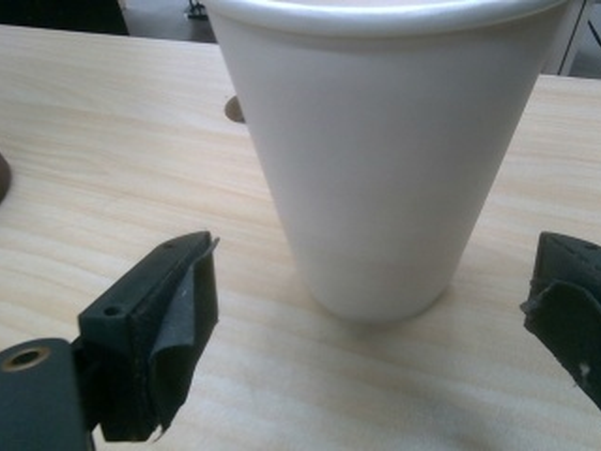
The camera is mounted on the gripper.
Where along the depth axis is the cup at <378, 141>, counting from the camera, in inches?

3.0

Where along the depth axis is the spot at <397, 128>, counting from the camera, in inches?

2.9

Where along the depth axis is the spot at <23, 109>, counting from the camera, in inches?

11.2

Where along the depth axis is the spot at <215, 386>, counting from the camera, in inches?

5.2

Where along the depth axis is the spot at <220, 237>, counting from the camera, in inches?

6.9

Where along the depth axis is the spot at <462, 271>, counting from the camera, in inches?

5.7

